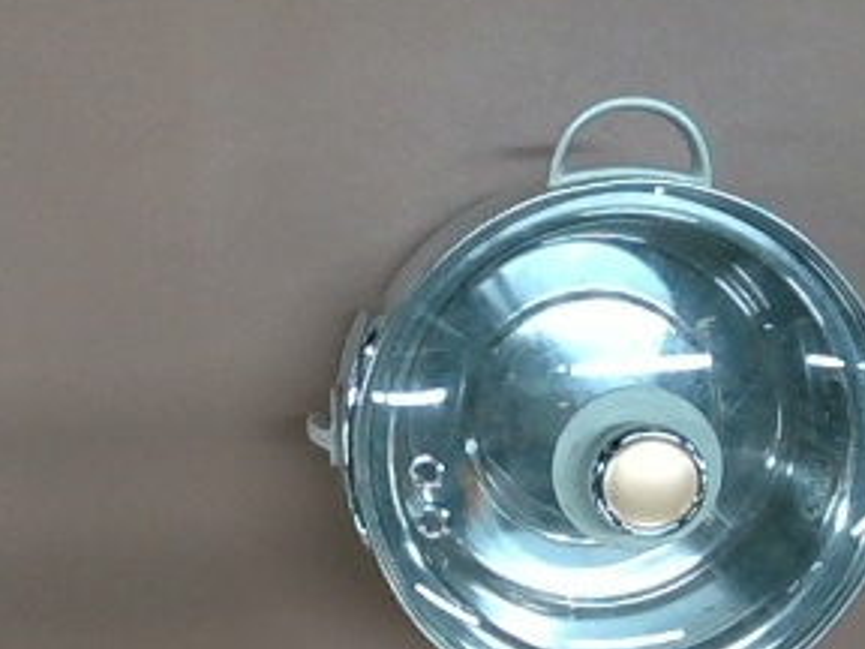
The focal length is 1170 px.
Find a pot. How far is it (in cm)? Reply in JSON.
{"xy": [614, 437], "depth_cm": 46.8}
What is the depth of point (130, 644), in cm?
66.1
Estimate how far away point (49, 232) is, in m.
0.635
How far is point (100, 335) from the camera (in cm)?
64.1
